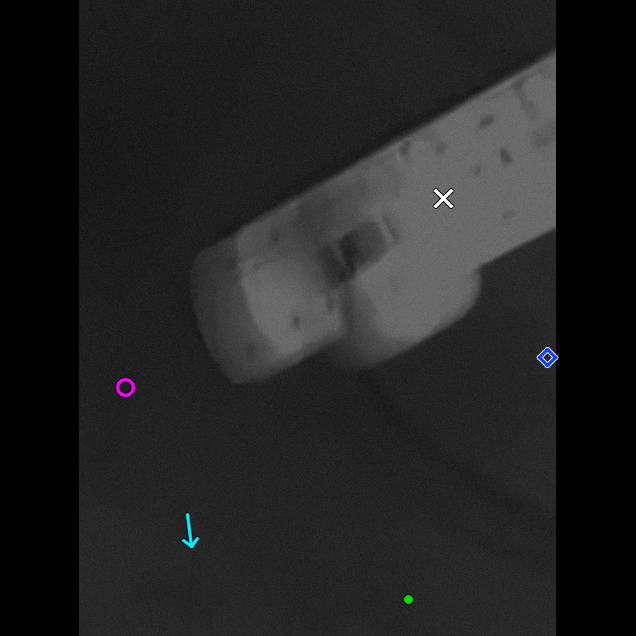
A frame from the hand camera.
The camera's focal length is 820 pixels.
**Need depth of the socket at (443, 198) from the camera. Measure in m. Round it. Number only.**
0.36

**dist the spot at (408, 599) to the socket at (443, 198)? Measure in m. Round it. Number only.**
0.20

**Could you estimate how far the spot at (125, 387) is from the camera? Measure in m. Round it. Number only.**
0.45

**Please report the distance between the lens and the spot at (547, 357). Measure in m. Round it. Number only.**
0.38

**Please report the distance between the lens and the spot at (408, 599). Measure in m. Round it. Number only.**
0.42

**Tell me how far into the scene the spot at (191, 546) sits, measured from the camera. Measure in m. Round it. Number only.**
0.45

